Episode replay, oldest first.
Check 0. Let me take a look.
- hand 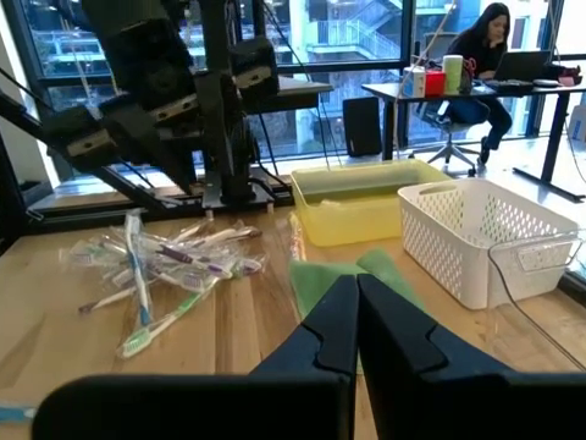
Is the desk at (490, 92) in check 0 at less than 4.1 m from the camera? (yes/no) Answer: yes
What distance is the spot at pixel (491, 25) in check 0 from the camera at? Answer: 2.65 m
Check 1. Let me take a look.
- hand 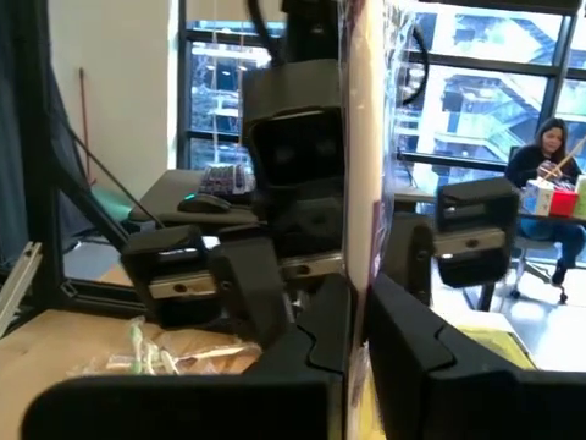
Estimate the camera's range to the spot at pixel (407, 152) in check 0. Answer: 3.51 m
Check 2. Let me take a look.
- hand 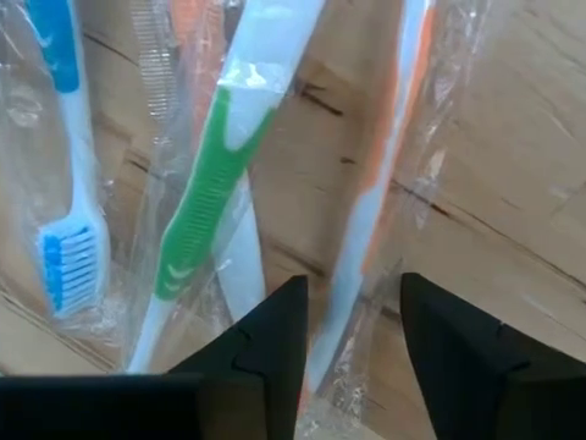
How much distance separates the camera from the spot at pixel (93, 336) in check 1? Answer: 0.57 m
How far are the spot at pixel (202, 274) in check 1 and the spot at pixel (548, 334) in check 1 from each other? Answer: 2.77 m
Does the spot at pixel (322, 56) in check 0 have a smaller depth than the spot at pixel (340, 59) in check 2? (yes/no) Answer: no
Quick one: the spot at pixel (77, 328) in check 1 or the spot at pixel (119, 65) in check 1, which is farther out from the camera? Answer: the spot at pixel (119, 65) in check 1
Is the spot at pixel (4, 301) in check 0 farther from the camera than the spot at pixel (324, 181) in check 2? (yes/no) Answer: yes
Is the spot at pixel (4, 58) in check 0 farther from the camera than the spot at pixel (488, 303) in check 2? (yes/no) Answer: yes
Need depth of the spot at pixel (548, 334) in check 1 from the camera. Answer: 2.33 m
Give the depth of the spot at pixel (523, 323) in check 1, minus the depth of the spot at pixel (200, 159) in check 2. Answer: 2.35 m
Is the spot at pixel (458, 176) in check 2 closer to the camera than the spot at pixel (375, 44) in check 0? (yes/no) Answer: yes
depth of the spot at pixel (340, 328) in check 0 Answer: 0.07 m
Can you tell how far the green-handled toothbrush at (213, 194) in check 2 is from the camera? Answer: 0.10 m
